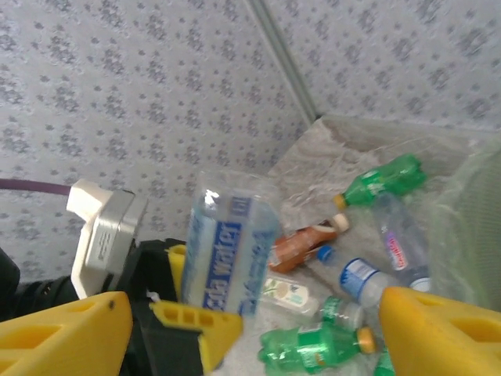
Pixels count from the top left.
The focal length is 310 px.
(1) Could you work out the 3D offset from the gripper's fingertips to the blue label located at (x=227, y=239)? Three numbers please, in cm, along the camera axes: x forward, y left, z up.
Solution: 10.2, 1.6, 0.3
